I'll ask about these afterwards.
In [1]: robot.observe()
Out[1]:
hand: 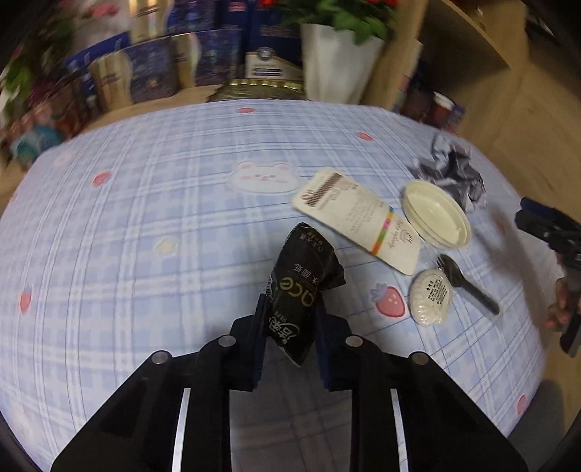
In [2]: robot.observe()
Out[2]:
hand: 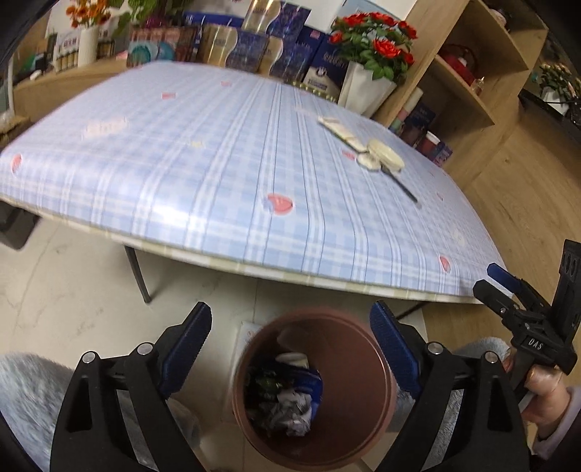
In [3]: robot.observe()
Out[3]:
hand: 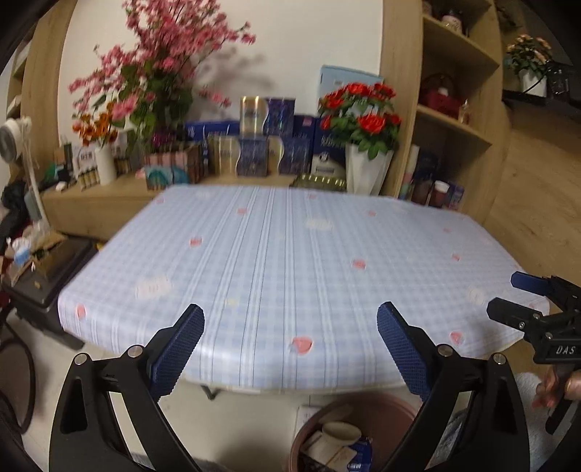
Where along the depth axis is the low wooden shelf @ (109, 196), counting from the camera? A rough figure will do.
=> Approximately 719mm.
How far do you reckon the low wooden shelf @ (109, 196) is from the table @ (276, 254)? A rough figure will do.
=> Approximately 840mm.
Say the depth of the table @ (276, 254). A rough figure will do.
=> Approximately 412mm.
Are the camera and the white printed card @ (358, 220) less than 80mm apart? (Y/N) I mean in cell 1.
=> N.
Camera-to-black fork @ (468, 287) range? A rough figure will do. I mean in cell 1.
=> Approximately 157mm.
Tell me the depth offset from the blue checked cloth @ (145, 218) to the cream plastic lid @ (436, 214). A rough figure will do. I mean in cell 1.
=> Approximately 52mm.
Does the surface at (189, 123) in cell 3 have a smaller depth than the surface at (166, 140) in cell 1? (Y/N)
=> N.
